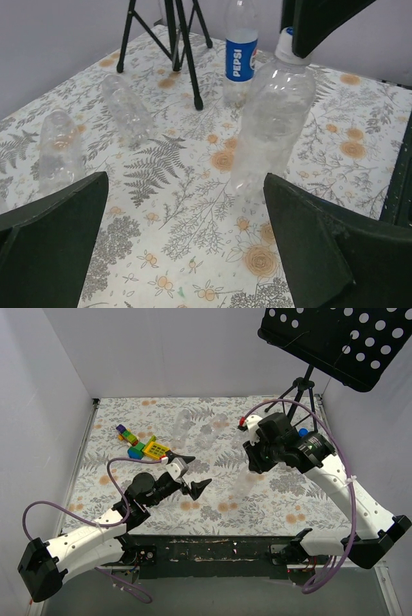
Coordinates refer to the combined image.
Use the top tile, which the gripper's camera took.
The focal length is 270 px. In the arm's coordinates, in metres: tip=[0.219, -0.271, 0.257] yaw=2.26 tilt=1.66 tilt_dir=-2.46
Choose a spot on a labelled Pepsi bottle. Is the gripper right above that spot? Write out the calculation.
Labelled Pepsi bottle: pixel (241, 49)
Going straight down, the gripper lands at: (200, 301)
Gap right in the image ≈ 0.084 m
Gap up in the image ≈ 0.344 m
Image right, in the arm's axes = (cos(yaw), sin(yaw)) = (cos(2.26), sin(2.26)) = (-0.636, 0.772)
Image up, in the arm's axes = (-sin(yaw), cos(yaw)) = (-0.772, -0.636)
Move = gap right × image right + gap up × image up = 0.084 × (-0.636, 0.772) + 0.344 × (-0.772, -0.636) = (-0.319, -0.154) m
Goal = tip + move = (0.219, -0.271) + (-0.319, -0.154) = (-0.100, -0.425) m
Length of the move = √((-0.319)² + (-0.154)²) = 0.354 m
Lined up (within 0.02 m)? 0.354 ≥ 0.02, so no
